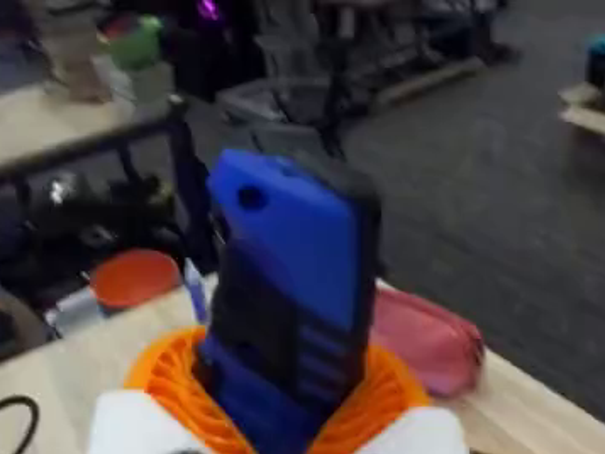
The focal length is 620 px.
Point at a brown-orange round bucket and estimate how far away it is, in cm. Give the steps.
Location: (136, 276)
Edge pixels: (95, 295), (172, 259)
Size in pixels = sqrt((172 - 95)^2 + (295 - 259)^2) = 85 px
Real size: about 14.5 cm
Distance from the camera = focal length * real size / size in pixels = 620 * 14.5 / 85 = 105.8 cm
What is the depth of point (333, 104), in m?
2.087
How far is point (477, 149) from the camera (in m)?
3.576
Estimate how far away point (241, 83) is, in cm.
478.1
